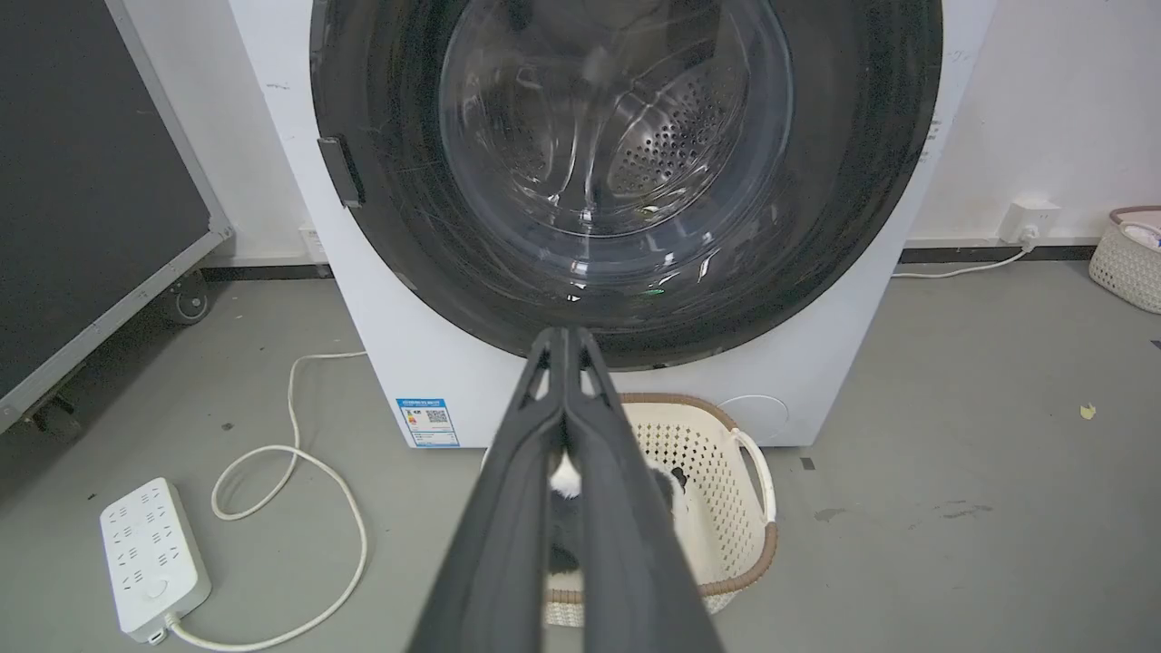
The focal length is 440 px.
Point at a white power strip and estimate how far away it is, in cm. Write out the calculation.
Pixel: (159, 577)
Endpoints: (111, 578), (196, 546)
Apparent size = √((196 − 111)² + (578 − 546)²) = 91 px
Physical size ≈ 11.0 cm
Distance = focal length × physical size / apparent size = 440 × 11.0 / 91 = 53.2 cm
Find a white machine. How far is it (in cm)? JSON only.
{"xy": [635, 169], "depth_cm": 44.9}
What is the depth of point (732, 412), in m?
0.601
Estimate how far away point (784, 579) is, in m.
0.540
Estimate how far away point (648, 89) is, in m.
0.399
